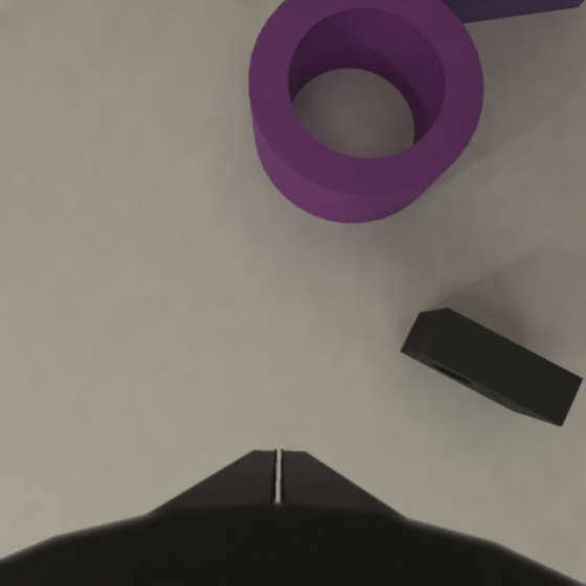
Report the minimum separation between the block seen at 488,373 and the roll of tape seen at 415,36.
6 cm

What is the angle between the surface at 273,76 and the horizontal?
0 degrees

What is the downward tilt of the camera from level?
84 degrees

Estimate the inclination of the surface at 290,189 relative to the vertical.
0 degrees

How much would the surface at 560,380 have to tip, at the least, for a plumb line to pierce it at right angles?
0 degrees

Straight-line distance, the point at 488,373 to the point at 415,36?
17 cm

